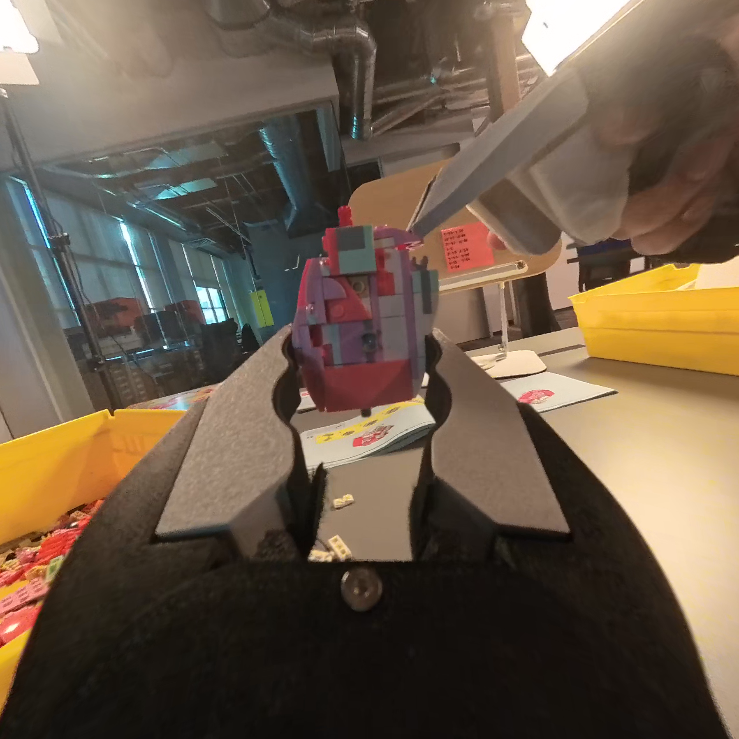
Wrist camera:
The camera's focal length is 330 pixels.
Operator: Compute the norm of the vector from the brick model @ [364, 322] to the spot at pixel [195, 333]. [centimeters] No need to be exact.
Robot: 544 cm
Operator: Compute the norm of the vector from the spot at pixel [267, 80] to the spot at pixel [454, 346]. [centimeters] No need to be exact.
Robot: 333 cm
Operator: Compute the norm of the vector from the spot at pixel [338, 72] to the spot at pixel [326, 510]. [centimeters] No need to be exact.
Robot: 364 cm
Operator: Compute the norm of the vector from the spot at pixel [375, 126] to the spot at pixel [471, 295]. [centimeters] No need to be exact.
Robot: 222 cm
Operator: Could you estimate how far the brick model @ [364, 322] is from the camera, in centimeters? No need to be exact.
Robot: 12 cm
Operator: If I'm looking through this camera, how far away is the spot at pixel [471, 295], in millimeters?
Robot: 4349 mm
